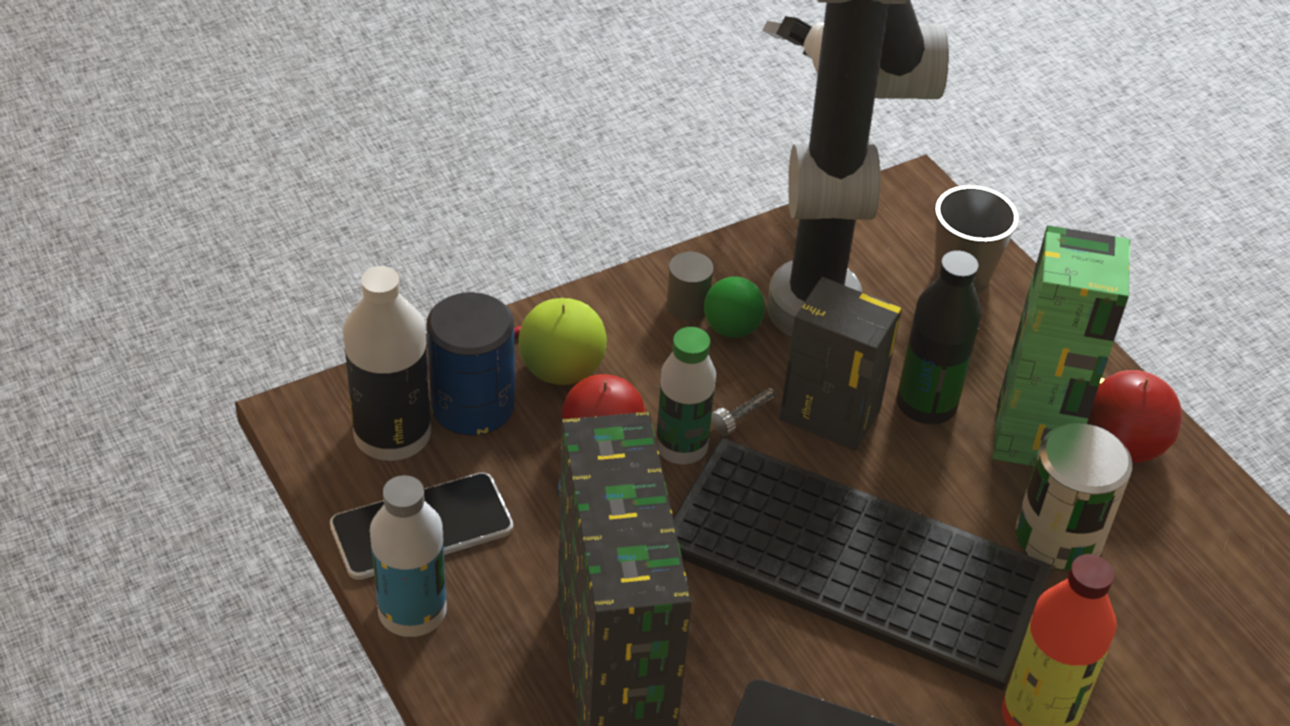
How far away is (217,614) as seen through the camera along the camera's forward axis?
2.182m

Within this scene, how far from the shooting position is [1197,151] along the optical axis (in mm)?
2867

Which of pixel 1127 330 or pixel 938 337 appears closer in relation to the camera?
pixel 938 337

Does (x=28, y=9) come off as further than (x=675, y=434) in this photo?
Yes

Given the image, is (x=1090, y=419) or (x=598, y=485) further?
(x=1090, y=419)

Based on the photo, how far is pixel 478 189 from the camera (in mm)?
2726

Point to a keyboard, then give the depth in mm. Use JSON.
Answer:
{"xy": [861, 561], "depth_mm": 1507}

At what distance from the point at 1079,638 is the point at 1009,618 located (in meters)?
0.159

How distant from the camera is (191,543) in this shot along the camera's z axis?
2.253 metres

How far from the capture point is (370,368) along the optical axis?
1496mm

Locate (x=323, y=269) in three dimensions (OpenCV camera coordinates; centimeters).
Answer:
(-45.4, -13.2, 259.3)

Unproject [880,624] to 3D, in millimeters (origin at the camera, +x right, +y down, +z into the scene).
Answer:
(188, 209, 1468)

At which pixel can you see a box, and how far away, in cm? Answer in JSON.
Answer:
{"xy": [620, 574], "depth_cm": 123.9}

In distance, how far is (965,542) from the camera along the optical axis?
5.005 ft

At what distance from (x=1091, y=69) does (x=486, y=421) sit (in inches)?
68.42

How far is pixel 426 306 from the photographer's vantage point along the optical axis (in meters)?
2.553

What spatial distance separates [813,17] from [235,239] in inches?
41.24

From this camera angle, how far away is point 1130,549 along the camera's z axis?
1550mm

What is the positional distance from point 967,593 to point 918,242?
1.427 ft
